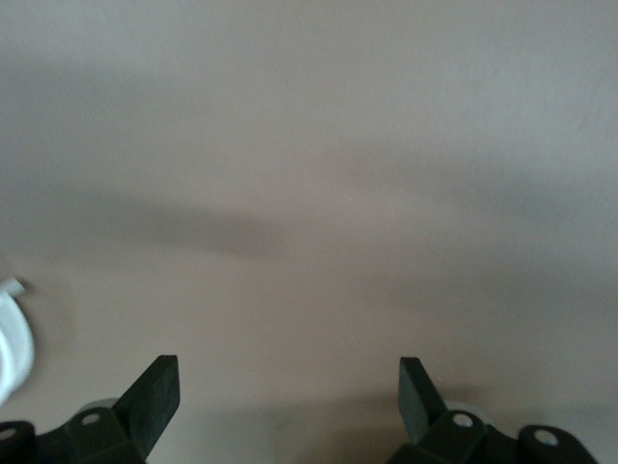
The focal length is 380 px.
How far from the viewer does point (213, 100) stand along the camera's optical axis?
0.860 ft

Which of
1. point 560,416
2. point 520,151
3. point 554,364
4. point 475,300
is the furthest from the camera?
point 560,416

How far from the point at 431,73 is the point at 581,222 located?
17.2 cm

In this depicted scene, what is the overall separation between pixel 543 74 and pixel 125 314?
1.233 feet

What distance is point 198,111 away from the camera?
0.265m

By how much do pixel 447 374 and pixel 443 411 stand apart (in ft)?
0.860

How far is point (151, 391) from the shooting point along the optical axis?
5.02 inches

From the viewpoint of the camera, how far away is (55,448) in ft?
0.333

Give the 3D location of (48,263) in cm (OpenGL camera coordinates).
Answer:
(-21.7, -2.2, -30.6)

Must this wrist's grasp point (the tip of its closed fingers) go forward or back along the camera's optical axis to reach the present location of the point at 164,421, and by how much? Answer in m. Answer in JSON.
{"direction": "back", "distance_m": 0.024}

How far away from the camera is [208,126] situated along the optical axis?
10.57 inches

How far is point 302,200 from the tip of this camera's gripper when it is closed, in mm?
153

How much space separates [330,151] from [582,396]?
1.126 ft

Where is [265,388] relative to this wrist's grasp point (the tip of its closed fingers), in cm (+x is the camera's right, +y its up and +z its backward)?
(-3.4, -8.2, -19.0)

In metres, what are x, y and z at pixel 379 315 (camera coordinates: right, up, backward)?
(0.058, -0.069, -0.326)

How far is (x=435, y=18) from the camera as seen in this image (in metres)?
0.244

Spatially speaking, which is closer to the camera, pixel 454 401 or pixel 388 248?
pixel 388 248

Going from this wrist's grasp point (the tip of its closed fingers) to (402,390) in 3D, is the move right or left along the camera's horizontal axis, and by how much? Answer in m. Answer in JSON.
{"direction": "right", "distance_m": 0.046}

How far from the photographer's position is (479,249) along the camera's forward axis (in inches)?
11.98

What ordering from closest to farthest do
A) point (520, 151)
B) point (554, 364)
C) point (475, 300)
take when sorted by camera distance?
point (520, 151) → point (475, 300) → point (554, 364)

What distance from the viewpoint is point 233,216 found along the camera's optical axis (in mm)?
293

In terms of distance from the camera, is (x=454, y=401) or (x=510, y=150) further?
(x=454, y=401)

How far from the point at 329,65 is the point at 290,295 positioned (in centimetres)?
18.1

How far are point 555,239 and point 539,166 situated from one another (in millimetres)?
64

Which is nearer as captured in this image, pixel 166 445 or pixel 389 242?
pixel 389 242

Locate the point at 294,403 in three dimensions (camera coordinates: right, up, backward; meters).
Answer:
(-0.017, -0.162, -0.362)

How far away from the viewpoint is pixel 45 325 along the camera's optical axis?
0.328 meters
